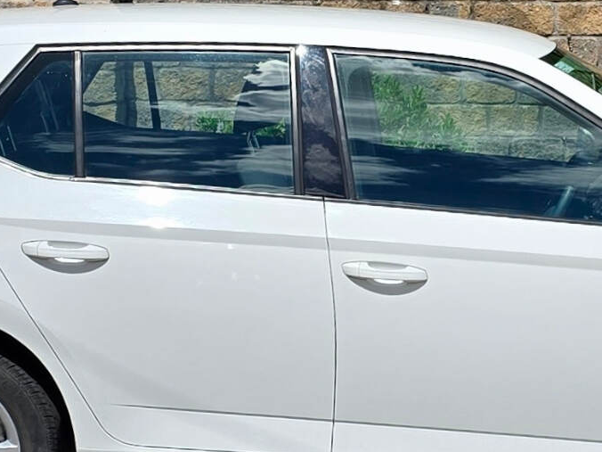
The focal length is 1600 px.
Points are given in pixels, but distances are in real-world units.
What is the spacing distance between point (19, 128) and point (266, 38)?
0.85 m

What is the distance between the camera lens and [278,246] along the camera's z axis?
501 cm

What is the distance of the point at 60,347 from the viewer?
5142mm

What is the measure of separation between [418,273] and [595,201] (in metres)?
0.61

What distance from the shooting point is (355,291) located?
4984mm

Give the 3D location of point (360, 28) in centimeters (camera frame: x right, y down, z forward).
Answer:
(20, -65, 530)

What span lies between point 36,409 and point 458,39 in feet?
5.92

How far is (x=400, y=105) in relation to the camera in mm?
5187

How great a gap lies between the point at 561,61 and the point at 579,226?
29.6 inches

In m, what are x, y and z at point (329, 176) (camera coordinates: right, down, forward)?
(0.09, -0.16, 5.09)

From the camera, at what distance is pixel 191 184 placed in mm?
5151

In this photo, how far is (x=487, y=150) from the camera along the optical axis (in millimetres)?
5120

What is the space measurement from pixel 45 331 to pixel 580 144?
5.88 feet

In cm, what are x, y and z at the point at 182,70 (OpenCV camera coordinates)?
(-39, -51, 536)

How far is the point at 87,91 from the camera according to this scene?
208 inches

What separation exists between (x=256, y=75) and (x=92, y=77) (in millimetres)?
533

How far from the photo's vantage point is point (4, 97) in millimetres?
5281

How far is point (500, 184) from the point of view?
504cm
